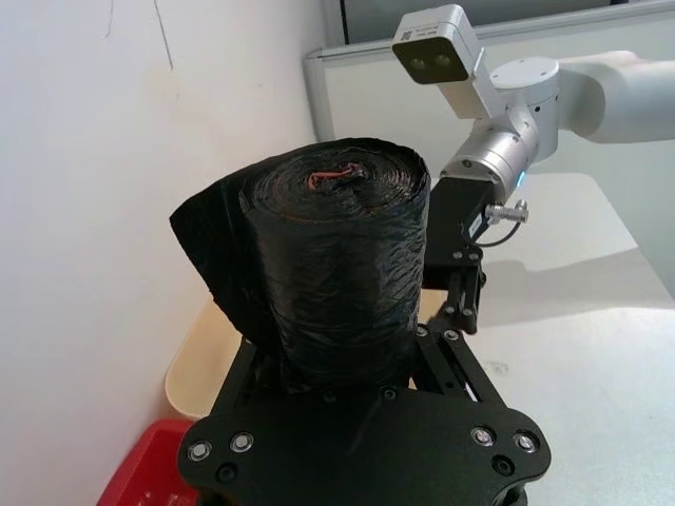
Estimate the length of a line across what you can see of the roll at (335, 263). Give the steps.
True span ≈ 5.9 cm
Edge pixels: (200, 273), (423, 258)
Apparent span = √((423 - 200)² + (273 - 258)²) = 224 px
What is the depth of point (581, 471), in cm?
35.6
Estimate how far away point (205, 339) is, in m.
0.459
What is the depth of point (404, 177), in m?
0.098
